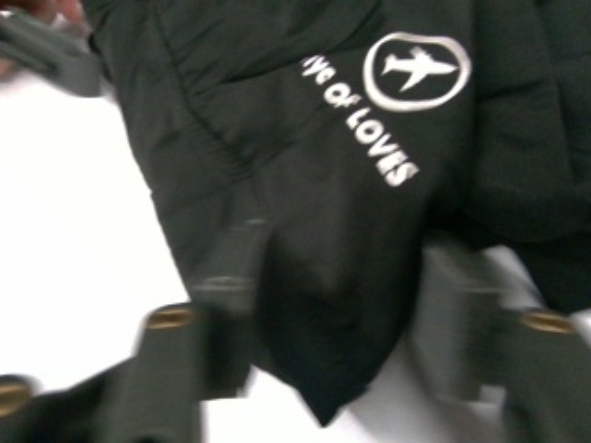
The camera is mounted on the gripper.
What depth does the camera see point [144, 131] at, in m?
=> 0.123m
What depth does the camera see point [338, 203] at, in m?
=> 0.076m
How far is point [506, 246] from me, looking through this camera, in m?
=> 0.090m
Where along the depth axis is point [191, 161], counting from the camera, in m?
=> 0.103m
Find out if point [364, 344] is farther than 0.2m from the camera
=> Nope
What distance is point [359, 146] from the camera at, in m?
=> 0.092m
